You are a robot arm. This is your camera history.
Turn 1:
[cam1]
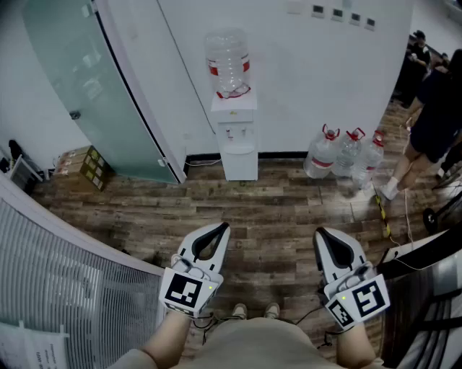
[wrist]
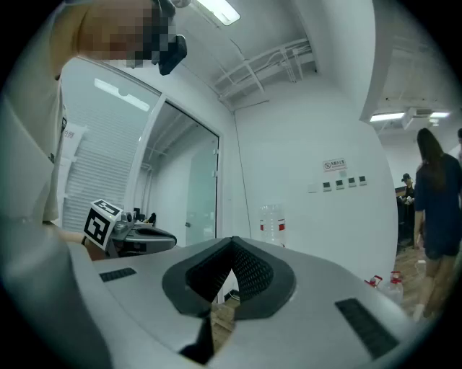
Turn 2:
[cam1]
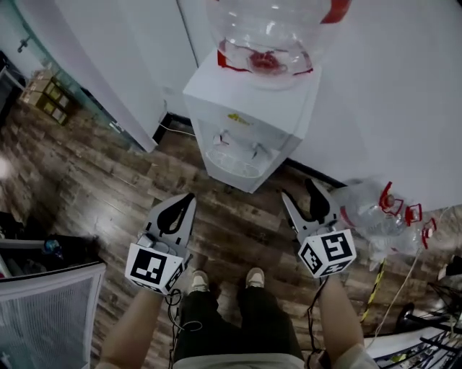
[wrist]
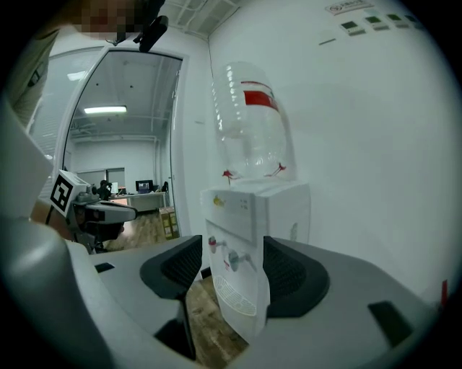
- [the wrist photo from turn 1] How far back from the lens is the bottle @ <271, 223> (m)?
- 0.96 m
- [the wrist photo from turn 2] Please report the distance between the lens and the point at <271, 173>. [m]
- 0.32 m
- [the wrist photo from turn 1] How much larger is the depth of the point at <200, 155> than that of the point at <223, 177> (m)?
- 0.50 m
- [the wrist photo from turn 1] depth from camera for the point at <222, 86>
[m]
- 1.65 m
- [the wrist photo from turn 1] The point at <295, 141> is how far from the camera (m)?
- 1.19 m
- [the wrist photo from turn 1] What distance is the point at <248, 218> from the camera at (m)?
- 1.34 m
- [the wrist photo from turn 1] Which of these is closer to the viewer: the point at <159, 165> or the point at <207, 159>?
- The point at <207, 159>
